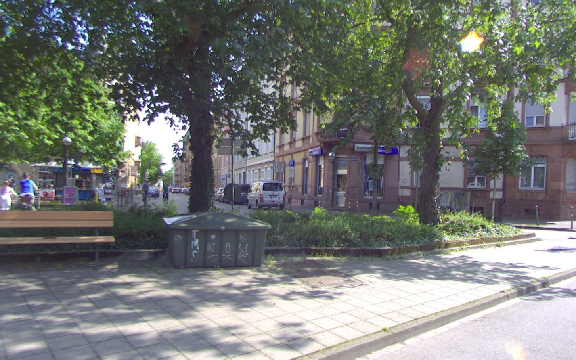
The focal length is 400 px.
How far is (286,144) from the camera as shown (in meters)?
37.2

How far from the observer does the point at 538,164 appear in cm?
2202

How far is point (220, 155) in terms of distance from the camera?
43.8ft

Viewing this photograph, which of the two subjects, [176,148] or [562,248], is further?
[562,248]

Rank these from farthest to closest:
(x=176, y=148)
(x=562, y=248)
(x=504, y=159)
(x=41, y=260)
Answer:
1. (x=504, y=159)
2. (x=562, y=248)
3. (x=176, y=148)
4. (x=41, y=260)

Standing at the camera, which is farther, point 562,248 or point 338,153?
point 338,153

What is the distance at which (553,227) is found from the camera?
758 inches

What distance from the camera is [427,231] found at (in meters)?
9.99

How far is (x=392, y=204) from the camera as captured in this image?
86.4 ft

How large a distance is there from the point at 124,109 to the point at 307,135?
78.6 ft

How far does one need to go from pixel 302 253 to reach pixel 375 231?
1993 mm

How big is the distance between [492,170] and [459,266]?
52.7 ft

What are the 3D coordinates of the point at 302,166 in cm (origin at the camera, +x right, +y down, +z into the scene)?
(115, -103, 3309)

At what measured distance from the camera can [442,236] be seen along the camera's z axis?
1022 cm

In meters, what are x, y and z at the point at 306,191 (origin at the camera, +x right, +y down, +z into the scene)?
(1.49, 0.90, 31.66)

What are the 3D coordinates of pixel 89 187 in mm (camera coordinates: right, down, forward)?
(-13558, 535, 27422)

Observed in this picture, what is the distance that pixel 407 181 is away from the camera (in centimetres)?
2656

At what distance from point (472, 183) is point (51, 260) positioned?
2559cm

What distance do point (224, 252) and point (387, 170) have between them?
2134 cm

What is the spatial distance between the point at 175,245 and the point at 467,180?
23.7 meters

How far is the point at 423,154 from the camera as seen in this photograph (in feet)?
40.0

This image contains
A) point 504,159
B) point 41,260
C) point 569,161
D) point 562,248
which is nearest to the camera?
point 41,260

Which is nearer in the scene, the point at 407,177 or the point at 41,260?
the point at 41,260
